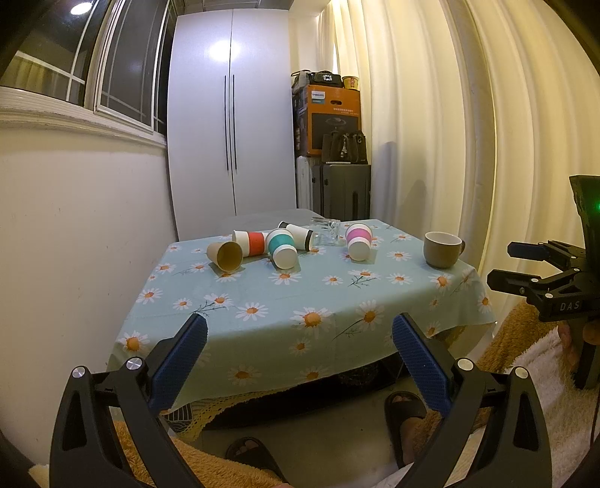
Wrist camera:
At what distance from the camera does the spot at (157, 232) appear? -> Approximately 130.0 cm.
Checking: how far is the spot at (193, 271) from my camera right now? -> It's roughly 52.4 cm from the lens.
what depth is the spot at (272, 110) at -> Approximately 157.0 cm.
Depth estimate for the spot at (204, 225), please. -> Close to 174.3 cm.
Measure how far the spot at (204, 225) and the spot at (272, 110) are from each other. -> It's about 106.6 cm.
